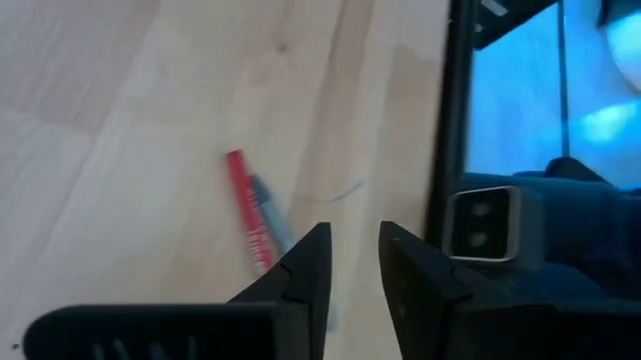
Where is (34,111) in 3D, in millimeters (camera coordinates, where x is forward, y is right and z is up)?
(131, -118, 30)

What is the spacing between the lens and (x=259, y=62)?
0.18 m

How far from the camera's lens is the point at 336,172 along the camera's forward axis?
19.1 centimetres

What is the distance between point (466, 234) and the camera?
18.8cm

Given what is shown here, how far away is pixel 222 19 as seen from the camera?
0.581 feet

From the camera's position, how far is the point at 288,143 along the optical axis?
0.592 feet

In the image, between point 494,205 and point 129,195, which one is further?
point 494,205

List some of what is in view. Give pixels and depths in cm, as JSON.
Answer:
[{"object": "red crayon", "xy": [246, 212], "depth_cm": 15.9}, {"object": "grey crayon", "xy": [272, 222], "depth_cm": 16.2}]

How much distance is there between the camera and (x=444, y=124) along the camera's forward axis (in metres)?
0.24

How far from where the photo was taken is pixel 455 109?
245mm

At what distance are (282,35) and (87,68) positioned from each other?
10.2cm

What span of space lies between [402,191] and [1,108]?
20.0 cm

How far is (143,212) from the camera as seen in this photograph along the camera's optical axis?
0.14m

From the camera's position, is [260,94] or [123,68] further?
[260,94]

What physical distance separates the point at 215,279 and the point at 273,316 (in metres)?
0.13

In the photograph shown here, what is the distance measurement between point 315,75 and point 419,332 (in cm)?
16.5

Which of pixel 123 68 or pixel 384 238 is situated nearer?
pixel 384 238

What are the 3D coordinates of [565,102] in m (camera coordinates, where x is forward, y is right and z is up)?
(1.560, 1.176, 0.394)
